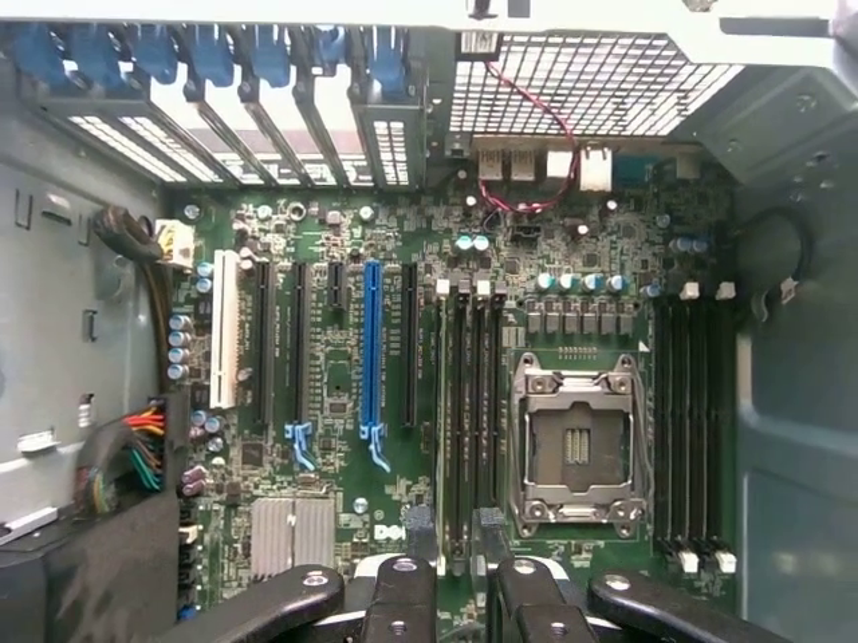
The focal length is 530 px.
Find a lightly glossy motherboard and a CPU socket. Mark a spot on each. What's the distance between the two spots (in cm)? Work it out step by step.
Lightly glossy motherboard: at (392, 354), depth ≈ 30.2 cm
CPU socket: at (577, 436), depth ≈ 29.8 cm
Offset across the image ≈ 11.4 cm
Depth offset = 30.2 - 29.8 = 0.4 cm
Total distance = √(offset across the image² + depth offset²) = √(11.4² + 0.4²) = 11.4 cm
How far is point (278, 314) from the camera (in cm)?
30.2
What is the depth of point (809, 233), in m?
0.25
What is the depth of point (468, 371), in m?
0.30
